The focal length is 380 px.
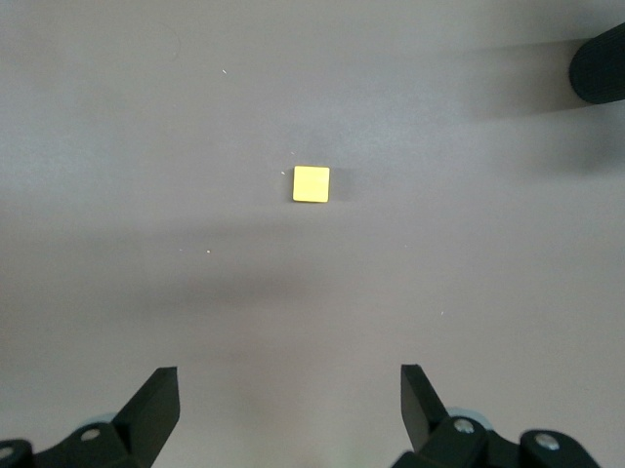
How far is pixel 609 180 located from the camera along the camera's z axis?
0.575m

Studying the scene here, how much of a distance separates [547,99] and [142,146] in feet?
2.017

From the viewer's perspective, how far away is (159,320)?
2.050ft

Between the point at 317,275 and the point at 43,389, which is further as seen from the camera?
the point at 43,389

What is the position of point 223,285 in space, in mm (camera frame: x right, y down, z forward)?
(-149, 81, 613)

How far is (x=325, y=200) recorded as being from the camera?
0.541 meters

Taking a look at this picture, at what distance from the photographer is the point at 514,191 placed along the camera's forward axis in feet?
1.903

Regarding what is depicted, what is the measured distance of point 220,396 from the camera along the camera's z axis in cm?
64.7

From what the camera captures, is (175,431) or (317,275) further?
(175,431)

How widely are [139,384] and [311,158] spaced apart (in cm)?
48.3

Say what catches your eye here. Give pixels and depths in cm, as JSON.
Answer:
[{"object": "yellow block", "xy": [311, 184], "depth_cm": 53.8}]

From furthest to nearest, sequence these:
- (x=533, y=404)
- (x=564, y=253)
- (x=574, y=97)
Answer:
(x=533, y=404) → (x=564, y=253) → (x=574, y=97)

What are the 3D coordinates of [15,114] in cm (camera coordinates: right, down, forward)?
(-45.7, -18.5, 57.1)

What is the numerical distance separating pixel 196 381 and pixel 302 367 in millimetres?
183

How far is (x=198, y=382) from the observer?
643 millimetres

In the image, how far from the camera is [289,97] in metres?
0.562

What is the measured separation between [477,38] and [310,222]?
0.364 m

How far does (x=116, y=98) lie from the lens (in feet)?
1.856
